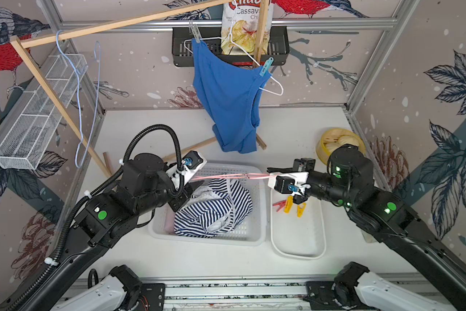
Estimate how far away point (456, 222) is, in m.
0.76
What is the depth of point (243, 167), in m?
0.91
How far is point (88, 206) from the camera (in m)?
0.46
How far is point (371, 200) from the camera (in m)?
0.50
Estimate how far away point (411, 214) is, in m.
0.47
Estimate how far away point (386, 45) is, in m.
1.00
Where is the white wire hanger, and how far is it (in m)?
(185, 40), 0.878 m
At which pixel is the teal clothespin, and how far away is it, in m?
(266, 65), 0.708 m
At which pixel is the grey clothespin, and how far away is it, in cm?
(198, 36), 81.7 cm
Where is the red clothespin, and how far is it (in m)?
(280, 204), 0.918 m
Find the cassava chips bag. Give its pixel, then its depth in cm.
(241, 21), 87.1 cm
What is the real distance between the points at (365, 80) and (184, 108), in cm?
81.3
